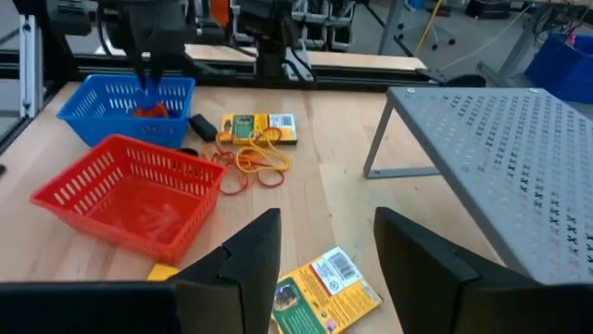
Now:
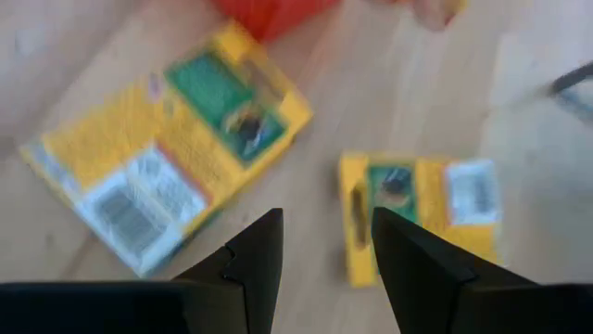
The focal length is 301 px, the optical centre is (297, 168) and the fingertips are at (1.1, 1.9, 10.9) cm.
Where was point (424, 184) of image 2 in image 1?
[303, 281]
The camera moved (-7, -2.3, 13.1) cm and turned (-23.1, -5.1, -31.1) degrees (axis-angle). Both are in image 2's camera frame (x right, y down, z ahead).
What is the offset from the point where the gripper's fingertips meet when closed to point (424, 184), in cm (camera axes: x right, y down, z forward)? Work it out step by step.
Match in image 1: (303, 281)
Lens distortion: small
Corrected for the turn = (303, 281) rotated by (23.1, 5.1, 31.1) degrees = (303, 155)
Disparity in x = 303 - 424 = -121 px
Pixels from centre = 303 - 297 = 6 px
Depth = (focal length * move right - pixels from centre * move ahead) / disparity = (301 * (-7) - 6 * 13.1) / (-121) = (-2107 - 78.6) / (-121) = -2185.6 / (-121) = 18.1 cm
Right of the camera = (x - centre x) * depth / focal length = (424 - 297) * 18.1 / 301 = 7.6 cm
Down from the camera = (y - centre y) * depth / focal length = (184 - 168) * 18.1 / 301 = 1.0 cm
From the fingertips = (right, down, depth) - fingertips = (7.6, 1.0, 18.1) - (1.1, 1.9, 10.9) = (6.5, -0.9, 7.2) cm
Between the fingers? no
